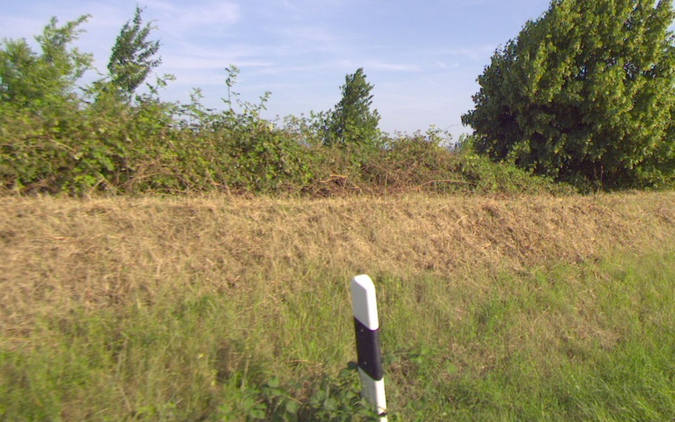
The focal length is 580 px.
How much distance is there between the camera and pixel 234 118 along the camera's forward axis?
25.9 ft

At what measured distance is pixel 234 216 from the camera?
4483 millimetres

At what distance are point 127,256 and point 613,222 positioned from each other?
572cm

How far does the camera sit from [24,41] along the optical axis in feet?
50.4

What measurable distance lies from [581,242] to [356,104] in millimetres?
22262

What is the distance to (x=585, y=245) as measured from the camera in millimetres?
6073

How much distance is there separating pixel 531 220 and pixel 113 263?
169 inches

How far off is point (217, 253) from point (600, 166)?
10.8 m

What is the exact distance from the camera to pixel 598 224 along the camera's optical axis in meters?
6.76

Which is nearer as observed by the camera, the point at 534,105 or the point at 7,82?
the point at 534,105

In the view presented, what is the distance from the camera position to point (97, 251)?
149 inches

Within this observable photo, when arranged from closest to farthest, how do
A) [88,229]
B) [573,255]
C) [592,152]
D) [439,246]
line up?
[88,229], [439,246], [573,255], [592,152]

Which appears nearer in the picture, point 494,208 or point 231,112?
point 494,208

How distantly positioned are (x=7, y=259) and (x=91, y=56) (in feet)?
50.5

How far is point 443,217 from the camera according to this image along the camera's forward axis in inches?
217

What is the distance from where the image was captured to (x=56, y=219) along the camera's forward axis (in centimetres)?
387

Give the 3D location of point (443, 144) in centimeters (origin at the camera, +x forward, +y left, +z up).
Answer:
(997, -188, 112)

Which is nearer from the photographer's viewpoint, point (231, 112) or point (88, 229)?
point (88, 229)

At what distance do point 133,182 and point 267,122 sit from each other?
1.98 m

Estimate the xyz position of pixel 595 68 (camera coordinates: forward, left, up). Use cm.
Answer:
(1210, -574, 305)

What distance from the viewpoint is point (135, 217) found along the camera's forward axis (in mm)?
4100

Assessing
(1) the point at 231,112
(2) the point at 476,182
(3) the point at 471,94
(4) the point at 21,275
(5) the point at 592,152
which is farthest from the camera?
(3) the point at 471,94

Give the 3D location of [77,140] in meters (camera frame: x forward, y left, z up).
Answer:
(6.08, 2.55, 0.69)
